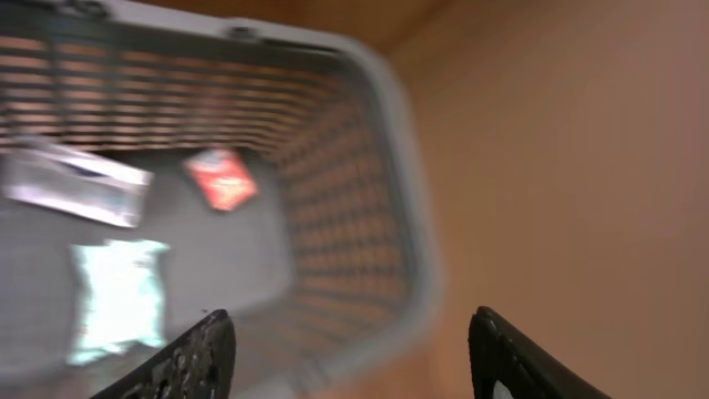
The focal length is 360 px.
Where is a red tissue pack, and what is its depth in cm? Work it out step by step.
Pixel: (215, 166)
Edge pixels: (205, 150), (239, 203)
Size in the image = sqrt((239 - 205)^2 + (203 - 150)^2) = 63 px
Real size: about 8.4 cm
Distance = focal length * real size / size in the image = 360 * 8.4 / 63 = 48.0 cm
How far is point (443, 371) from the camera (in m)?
0.726
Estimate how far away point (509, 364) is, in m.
0.070
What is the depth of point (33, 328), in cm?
35.7
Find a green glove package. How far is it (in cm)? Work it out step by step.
Pixel: (122, 297)
Edge pixels: (116, 353), (120, 241)
Size in the image = sqrt((120 - 116)^2 + (353 - 241)^2) = 112 px
Real size: about 12.3 cm
Distance = focal length * real size / size in the image = 360 * 12.3 / 112 = 39.5 cm
